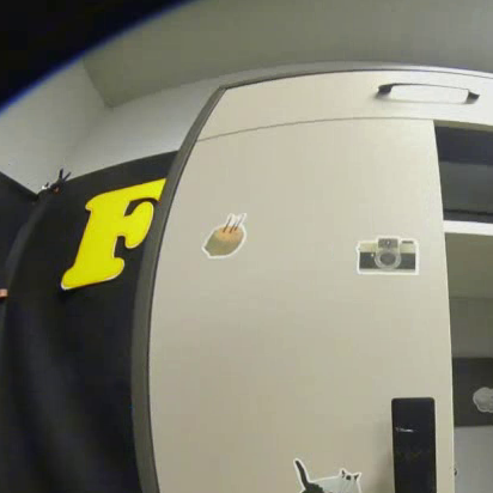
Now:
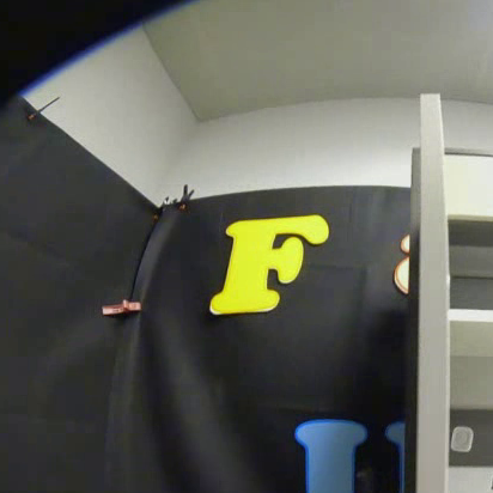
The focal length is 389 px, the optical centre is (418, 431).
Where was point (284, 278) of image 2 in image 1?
[130, 243]
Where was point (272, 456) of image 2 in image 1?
[116, 438]
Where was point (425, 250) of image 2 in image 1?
moved
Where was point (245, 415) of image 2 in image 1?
[93, 393]
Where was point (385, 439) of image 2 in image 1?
hidden
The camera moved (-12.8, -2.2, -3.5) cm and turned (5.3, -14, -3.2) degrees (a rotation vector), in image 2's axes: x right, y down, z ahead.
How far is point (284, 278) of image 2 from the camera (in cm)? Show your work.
In image 1: (130, 243)
Lens distortion: too large to triangulate
Estimated depth: about 71.3 cm
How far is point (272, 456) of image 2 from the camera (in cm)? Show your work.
In image 1: (116, 438)
Lens distortion: too large to triangulate
Estimated depth: about 73.4 cm
